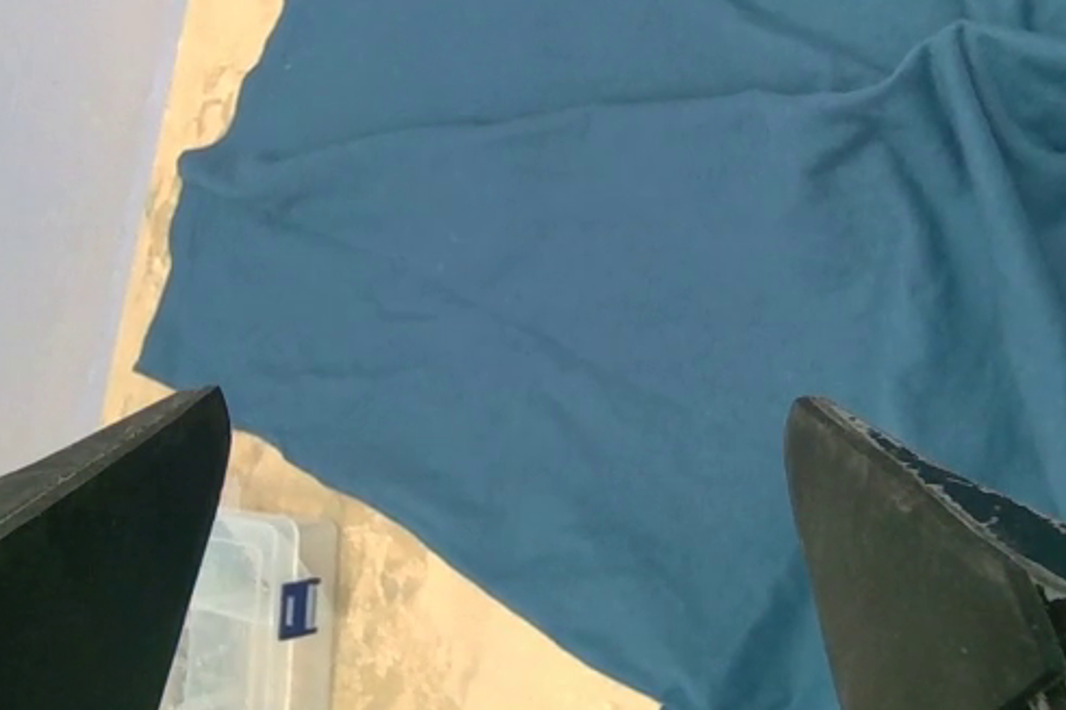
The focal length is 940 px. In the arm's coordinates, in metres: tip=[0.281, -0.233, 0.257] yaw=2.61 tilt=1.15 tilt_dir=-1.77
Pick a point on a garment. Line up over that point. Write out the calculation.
Garment: at (598, 94)
Where the gripper would land: (906, 433)
Error right in the picture ~ -0.125 m
Error up in the picture ~ 0.154 m
Picture right, in the arm's axes = (cos(yaw), sin(yaw)) = (cos(2.61), sin(2.61)) = (-0.862, 0.507)
Picture up, in the arm's axes = (-sin(yaw), cos(yaw)) = (-0.507, -0.862)
Move = error right * picture right + error up * picture up = -0.125 * (-0.862, 0.507) + 0.154 * (-0.507, -0.862) = (0.030, -0.196) m
Goal = tip + move = (0.281, -0.233) + (0.030, -0.196) = (0.311, -0.429) m
Distance to move = sqrt(0.030**2 + (-0.196)**2) = 0.198 m
Lined up before moving (within 0.02 m)? 0.198 >= 0.02, so no
